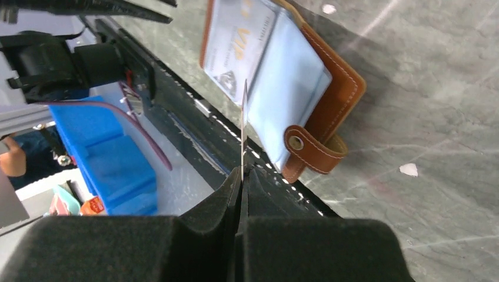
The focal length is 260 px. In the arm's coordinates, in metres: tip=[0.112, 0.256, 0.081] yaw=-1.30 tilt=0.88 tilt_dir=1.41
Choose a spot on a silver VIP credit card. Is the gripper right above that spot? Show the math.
Silver VIP credit card: pixel (243, 20)
Spot straight below the gripper: (317, 131)
Offset right in the picture ≈ -0.067 m
Offset up in the picture ≈ 0.072 m
Picture right, in the arm's axes = (cos(yaw), sin(yaw)) = (cos(-1.30), sin(-1.30)) = (0.267, -0.964)
Picture up, in the arm's axes = (-sin(yaw), cos(yaw)) = (0.964, 0.267)
Move = offset right × picture right + offset up × picture up = -0.067 × (0.267, -0.964) + 0.072 × (0.964, 0.267) = (0.052, 0.084) m
New position = tip + move = (0.112, 0.256) + (0.052, 0.084) = (0.164, 0.340) m
Length of the move = √(0.052² + 0.084²) = 0.099 m
Lined up (within 0.02 m)? 0.099 ≥ 0.02, so no
